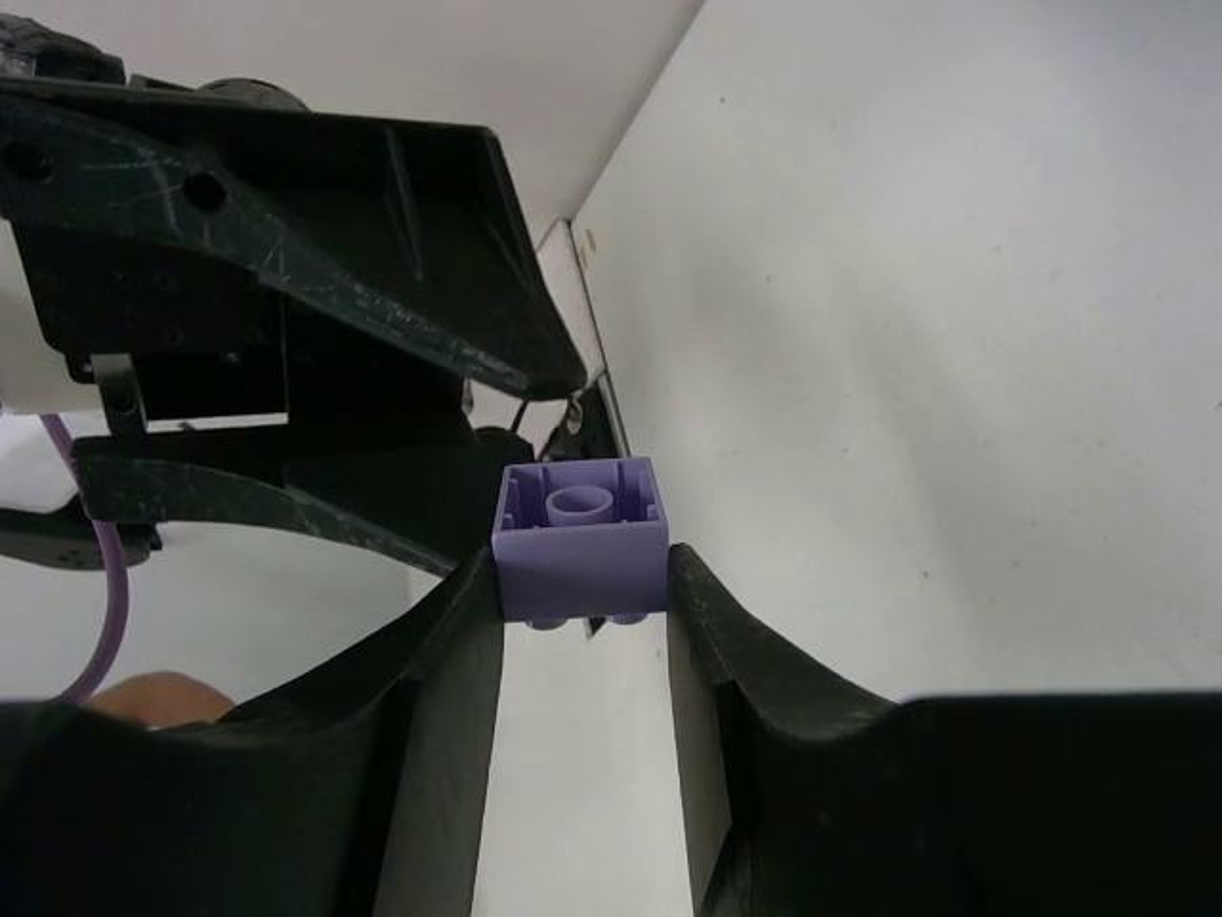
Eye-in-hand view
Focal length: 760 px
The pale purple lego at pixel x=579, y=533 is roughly 3.2 cm across.
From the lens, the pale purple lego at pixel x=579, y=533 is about 13.8 cm away.
